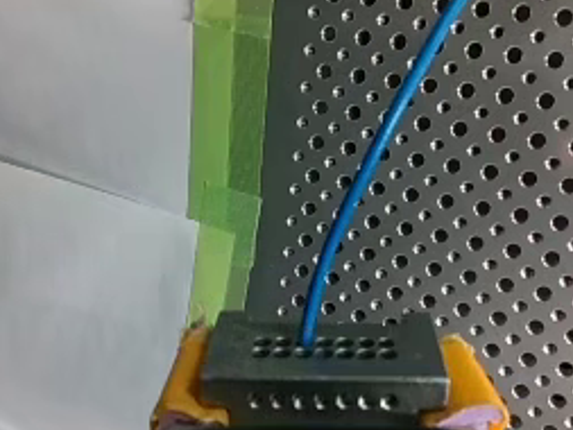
For this image, determine the depth of the tabletop at pixel (567,193).

Roughly 351 millimeters.

Is it the case that the point at (143,150) lies farther from the camera than the point at (558,218)?

Yes.

Ranking the point at (10,241) and the point at (463,265) by distance from the camera, which comes out farther?

The point at (10,241) is deeper.

Need depth of the point at (259,69) from the camera.

Around 405 millimeters.

How far from the point at (109,136) is the tabletop at pixel (567,193)?

287 millimeters

